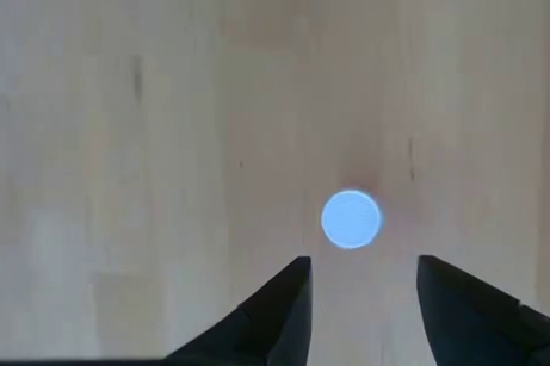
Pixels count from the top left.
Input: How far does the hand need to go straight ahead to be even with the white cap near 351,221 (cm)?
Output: approx. 6.7 cm
